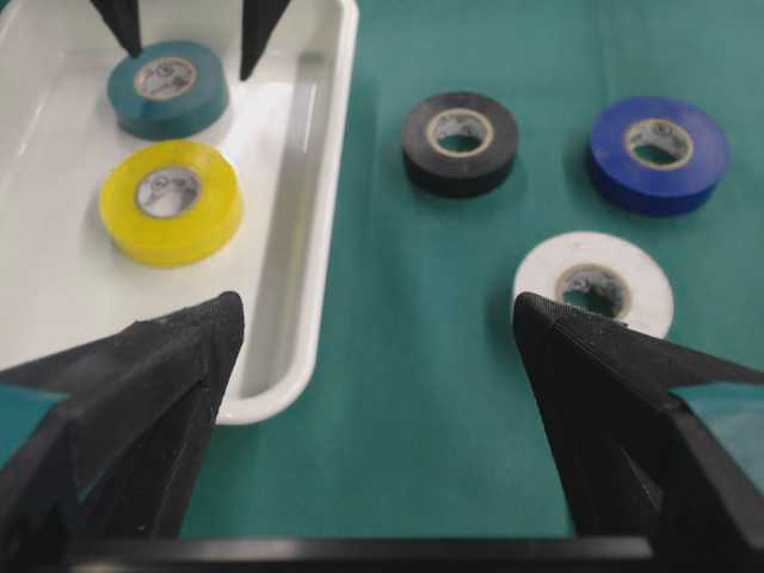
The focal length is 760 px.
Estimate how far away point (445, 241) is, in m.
0.419
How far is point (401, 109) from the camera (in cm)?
47.4
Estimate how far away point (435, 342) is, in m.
0.387
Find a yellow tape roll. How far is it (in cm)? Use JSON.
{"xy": [171, 199], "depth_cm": 43.2}
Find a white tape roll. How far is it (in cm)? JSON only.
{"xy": [598, 267], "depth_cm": 38.4}
